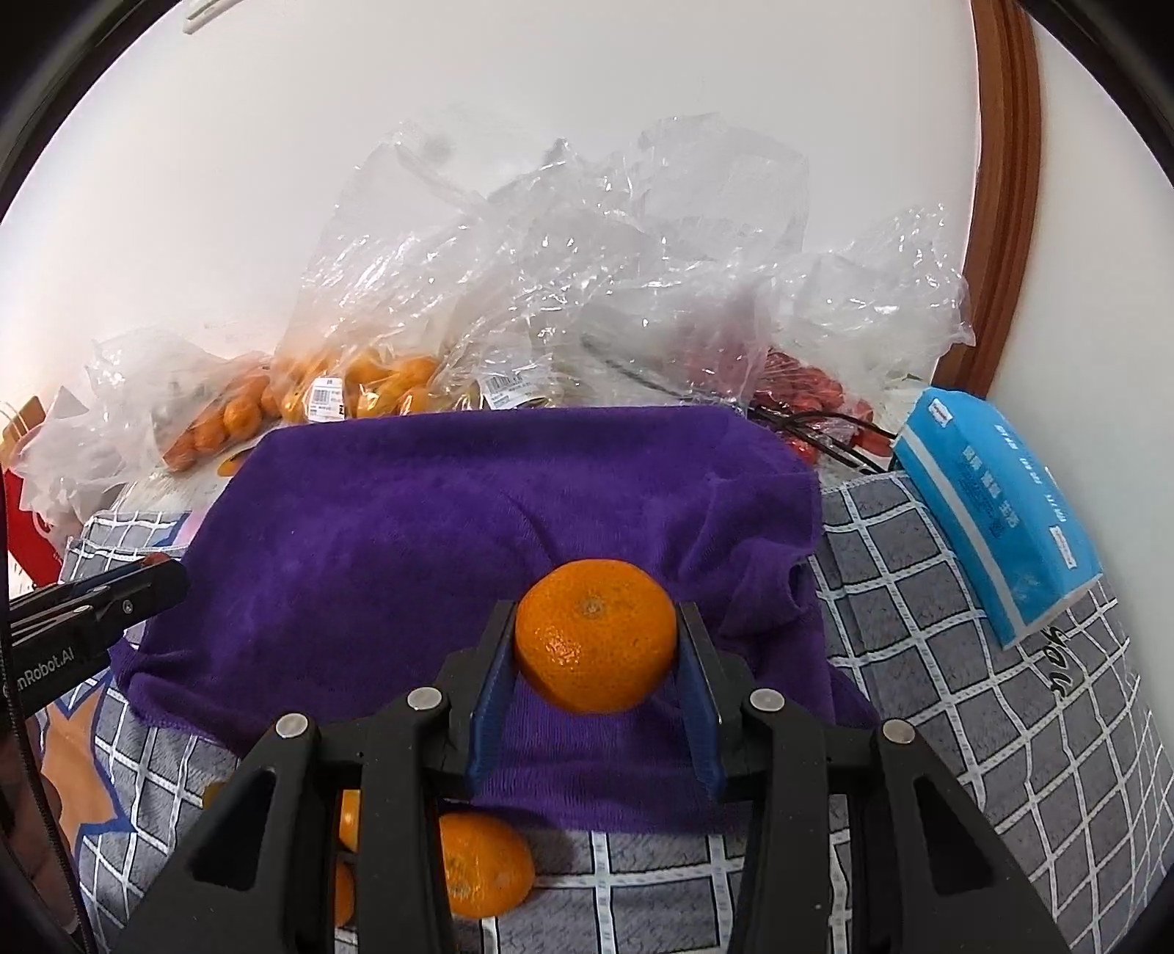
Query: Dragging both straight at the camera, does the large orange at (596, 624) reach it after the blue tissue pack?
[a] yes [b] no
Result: [b]
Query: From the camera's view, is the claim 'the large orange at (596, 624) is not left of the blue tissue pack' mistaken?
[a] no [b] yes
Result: [b]
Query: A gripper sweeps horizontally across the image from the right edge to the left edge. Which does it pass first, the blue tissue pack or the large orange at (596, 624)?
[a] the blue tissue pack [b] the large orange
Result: [a]
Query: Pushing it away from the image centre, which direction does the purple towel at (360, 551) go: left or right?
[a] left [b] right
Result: [a]
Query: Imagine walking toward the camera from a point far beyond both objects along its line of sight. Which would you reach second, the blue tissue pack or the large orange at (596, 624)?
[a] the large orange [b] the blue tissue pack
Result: [a]
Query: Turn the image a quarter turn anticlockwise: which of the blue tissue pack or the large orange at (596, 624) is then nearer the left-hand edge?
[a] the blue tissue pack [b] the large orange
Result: [a]
